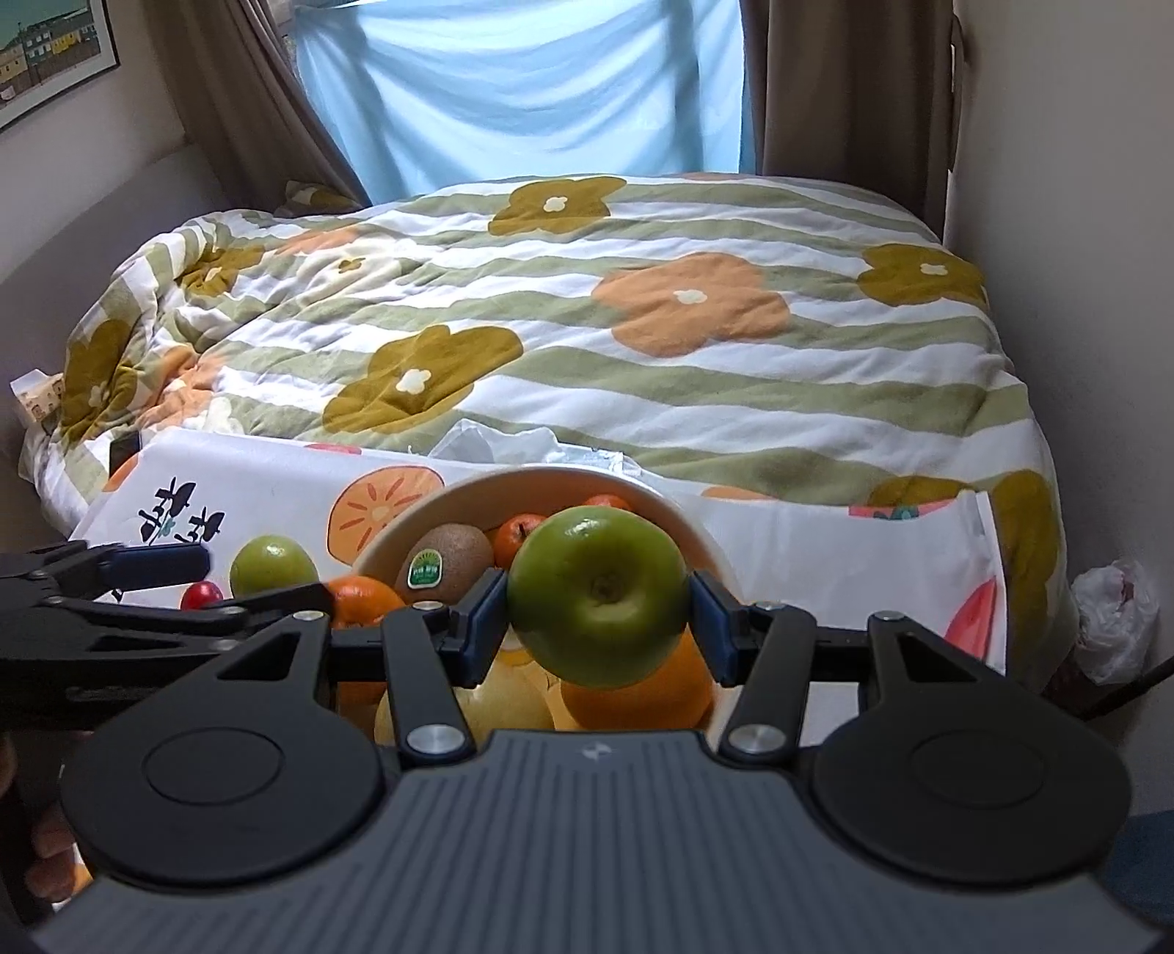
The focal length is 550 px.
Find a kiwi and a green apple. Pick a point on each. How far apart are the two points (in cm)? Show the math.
Kiwi: at (450, 558), depth ≈ 25.3 cm
Green apple: at (596, 591), depth ≈ 12.2 cm
Gap across the image ≈ 7.2 cm
Depth gap = 25.3 − 12.2 = 13.1 cm
Total distance = √(gap across the image² + depth gap²) = √(7.2² + 13.1²) = 14.9 cm
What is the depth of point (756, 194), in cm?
97.3
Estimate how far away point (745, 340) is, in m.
0.704
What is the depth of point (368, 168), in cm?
148.3
